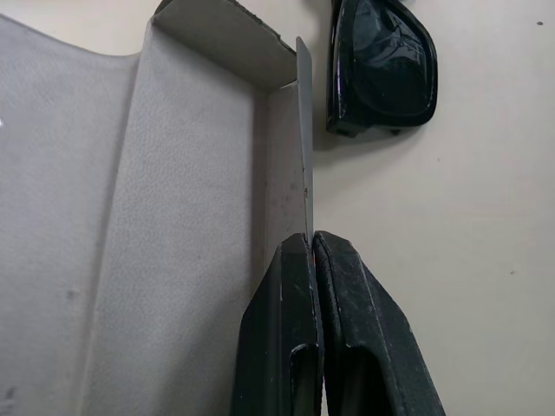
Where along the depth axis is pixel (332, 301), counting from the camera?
6.5 cm
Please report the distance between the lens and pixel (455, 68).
16.1 cm
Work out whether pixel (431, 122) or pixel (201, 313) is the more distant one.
Pixel (431, 122)
